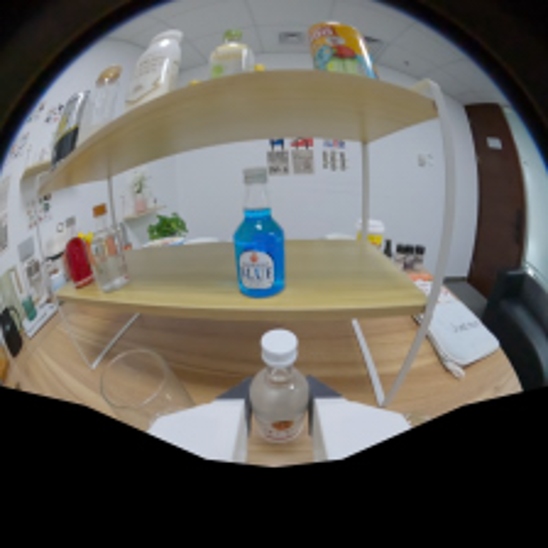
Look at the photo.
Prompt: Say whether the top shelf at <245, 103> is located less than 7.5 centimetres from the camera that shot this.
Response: No

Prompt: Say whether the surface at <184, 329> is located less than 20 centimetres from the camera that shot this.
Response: No

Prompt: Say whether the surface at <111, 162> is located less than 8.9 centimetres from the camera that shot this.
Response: No

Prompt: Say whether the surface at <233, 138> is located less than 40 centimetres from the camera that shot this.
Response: Yes

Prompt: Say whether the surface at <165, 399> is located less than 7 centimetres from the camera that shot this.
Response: No

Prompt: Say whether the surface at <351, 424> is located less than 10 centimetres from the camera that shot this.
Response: Yes

